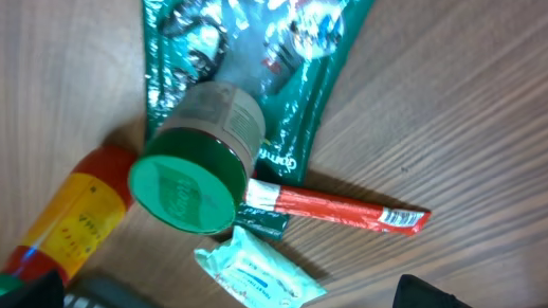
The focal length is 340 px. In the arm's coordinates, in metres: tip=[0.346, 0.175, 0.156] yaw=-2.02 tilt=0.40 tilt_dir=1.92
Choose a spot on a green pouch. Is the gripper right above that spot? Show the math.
Green pouch: pixel (254, 32)
Spot straight below the gripper: (302, 63)
Gap right in the picture ≈ -0.030 m
Gap up in the picture ≈ 0.016 m
Picture right, in the arm's axes = (cos(yaw), sin(yaw)) = (cos(-2.02), sin(-2.02)) = (-0.434, -0.901)
Picture up, in the arm's axes = (-sin(yaw), cos(yaw)) = (0.901, -0.434)
Move = gap right × picture right + gap up × picture up = -0.030 × (-0.434, -0.901) + 0.016 × (0.901, -0.434) = (0.027, 0.020) m
Target = tip + move = (0.346, 0.175) + (0.027, 0.020) = (0.373, 0.195) m
Length of the move = √(0.027² + 0.020²) = 0.034 m
Lined up (within 0.02 m)? 0.034 ≥ 0.02, so no
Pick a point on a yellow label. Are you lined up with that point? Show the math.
Yellow label: pixel (85, 212)
Spot straight below the gripper: (302, 63)
Gap right in the picture ≈ -0.144 m
Gap up in the picture ≈ -0.115 m
Picture right, in the arm's axes = (cos(yaw), sin(yaw)) = (cos(-2.02), sin(-2.02)) = (-0.434, -0.901)
Picture up, in the arm's axes = (-sin(yaw), cos(yaw)) = (0.901, -0.434)
Move = gap right × picture right + gap up × picture up = -0.144 × (-0.434, -0.901) + (-0.115) × (0.901, -0.434) = (-0.041, 0.180) m
Target = tip + move = (0.346, 0.175) + (-0.041, 0.180) = (0.305, 0.355) m
Length of the move = √((-0.041)² + 0.180²) = 0.185 m
Lined up (within 0.02 m)? 0.185 ≥ 0.02, so no
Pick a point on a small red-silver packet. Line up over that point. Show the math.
Small red-silver packet: pixel (289, 200)
Spot straight below the gripper: (302, 63)
Gap right in the picture ≈ 0.006 m (measured parallel to the ground, though from here the point appears left of the landing spot)
Gap up in the picture ≈ -0.111 m
Picture right, in the arm's axes = (cos(yaw), sin(yaw)) = (cos(-2.02), sin(-2.02)) = (-0.434, -0.901)
Picture up, in the arm's axes = (-sin(yaw), cos(yaw)) = (0.901, -0.434)
Move = gap right × picture right + gap up × picture up = 0.006 × (-0.434, -0.901) + (-0.111) × (0.901, -0.434) = (-0.103, 0.043) m
Target = tip + move = (0.346, 0.175) + (-0.103, 0.043) = (0.243, 0.218) m
Length of the move = √((-0.103)² + 0.043²) = 0.112 m
Lined up before moving (within 0.02 m)? 0.112 ≥ 0.02, so no
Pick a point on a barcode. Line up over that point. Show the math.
Barcode: pixel (402, 218)
Spot straight below the gripper: (302, 63)
Gap right in the picture ≈ 0.094 m
Gap up in the picture ≈ -0.118 m
Picture right, in the arm's axes = (cos(yaw), sin(yaw)) = (cos(-2.02), sin(-2.02)) = (-0.434, -0.901)
Picture up, in the arm's axes = (-sin(yaw), cos(yaw)) = (0.901, -0.434)
Move = gap right × picture right + gap up × picture up = 0.094 × (-0.434, -0.901) + (-0.118) × (0.901, -0.434) = (-0.147, -0.033) m
Target = tip + move = (0.346, 0.175) + (-0.147, -0.033) = (0.199, 0.142) m
Length of the move = √((-0.147)² + (-0.033)²) = 0.151 m
Lined up before moving (within 0.02 m)? 0.151 ≥ 0.02, so no
